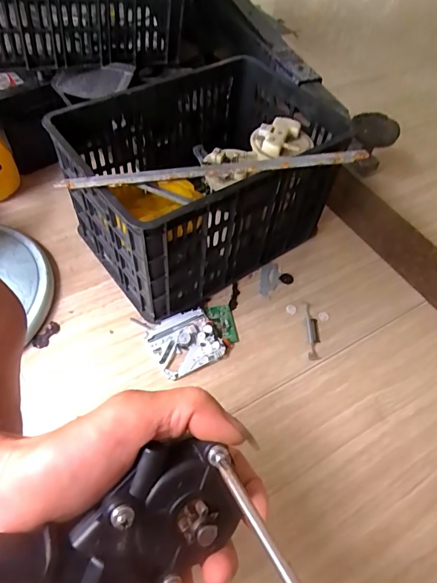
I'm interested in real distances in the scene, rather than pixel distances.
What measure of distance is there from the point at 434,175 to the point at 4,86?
1082 millimetres

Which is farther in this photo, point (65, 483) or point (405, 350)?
point (405, 350)

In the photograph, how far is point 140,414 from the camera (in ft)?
0.611

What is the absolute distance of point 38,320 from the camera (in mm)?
774

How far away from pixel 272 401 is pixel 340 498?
0.179m

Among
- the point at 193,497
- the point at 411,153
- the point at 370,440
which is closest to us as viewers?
the point at 193,497

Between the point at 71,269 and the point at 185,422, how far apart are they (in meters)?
0.729

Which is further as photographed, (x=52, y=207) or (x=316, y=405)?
(x=52, y=207)

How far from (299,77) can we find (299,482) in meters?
1.078

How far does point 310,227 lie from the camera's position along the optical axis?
2.964ft

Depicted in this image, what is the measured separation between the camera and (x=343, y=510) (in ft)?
2.069

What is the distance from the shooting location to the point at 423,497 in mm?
653

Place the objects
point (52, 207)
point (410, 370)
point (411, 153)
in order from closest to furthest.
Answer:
point (410, 370) → point (52, 207) → point (411, 153)

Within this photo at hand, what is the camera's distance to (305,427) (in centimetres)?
70.5

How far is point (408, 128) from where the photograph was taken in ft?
4.204

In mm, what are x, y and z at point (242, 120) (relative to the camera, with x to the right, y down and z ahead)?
(58, -408, 987)

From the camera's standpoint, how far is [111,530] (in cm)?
18.3

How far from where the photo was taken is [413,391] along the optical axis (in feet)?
2.469

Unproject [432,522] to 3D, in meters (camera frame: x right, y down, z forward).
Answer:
(0.326, 0.352, 0.632)

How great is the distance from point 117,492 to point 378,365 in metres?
0.696

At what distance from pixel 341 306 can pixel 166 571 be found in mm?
726

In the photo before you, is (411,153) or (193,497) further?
(411,153)

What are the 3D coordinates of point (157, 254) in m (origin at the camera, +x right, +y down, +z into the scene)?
(-0.095, -0.057, 0.643)
